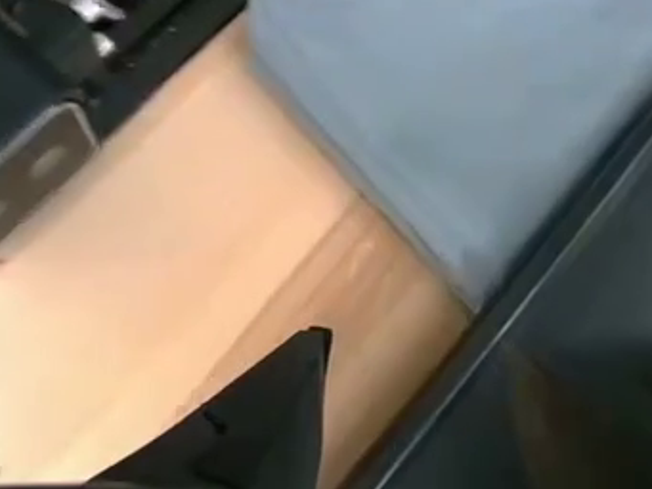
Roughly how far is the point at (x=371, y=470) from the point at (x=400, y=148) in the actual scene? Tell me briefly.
Close to 9.8 cm.
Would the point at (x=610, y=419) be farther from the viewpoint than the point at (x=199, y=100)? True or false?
False.
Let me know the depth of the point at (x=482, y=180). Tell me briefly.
20.2 cm.
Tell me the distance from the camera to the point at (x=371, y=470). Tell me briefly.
18.2 cm.
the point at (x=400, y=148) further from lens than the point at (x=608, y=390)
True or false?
True.
